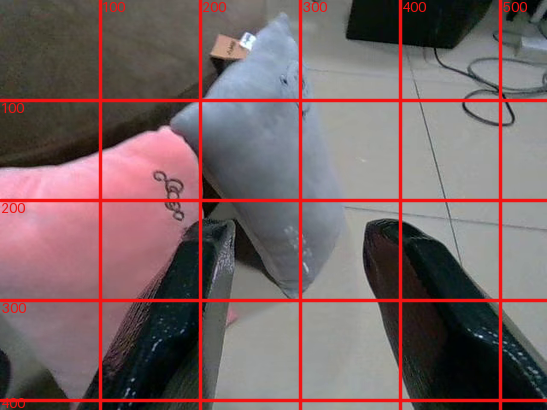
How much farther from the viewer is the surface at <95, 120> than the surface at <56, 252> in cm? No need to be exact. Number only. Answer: 6
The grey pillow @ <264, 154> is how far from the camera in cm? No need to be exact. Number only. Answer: 44
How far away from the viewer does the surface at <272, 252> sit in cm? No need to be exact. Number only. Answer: 55
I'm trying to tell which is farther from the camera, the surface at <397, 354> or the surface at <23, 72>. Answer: surface at <23, 72>
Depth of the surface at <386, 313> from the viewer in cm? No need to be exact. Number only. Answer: 9
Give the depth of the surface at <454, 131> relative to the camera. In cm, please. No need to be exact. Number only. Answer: 91
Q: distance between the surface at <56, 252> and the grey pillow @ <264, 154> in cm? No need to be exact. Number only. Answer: 25
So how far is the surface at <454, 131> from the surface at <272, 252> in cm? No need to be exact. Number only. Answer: 66
